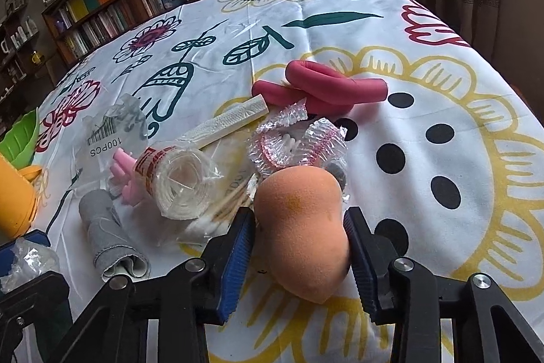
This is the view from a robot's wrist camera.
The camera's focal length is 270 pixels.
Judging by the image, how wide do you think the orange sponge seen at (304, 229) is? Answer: 1.3 inches
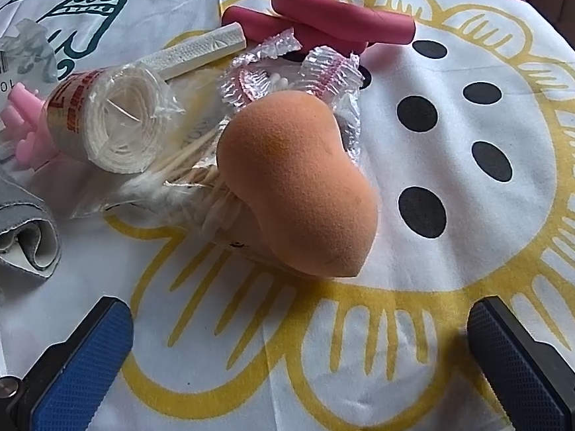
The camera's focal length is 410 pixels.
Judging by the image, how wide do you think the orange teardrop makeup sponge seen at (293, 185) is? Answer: 1.2 inches
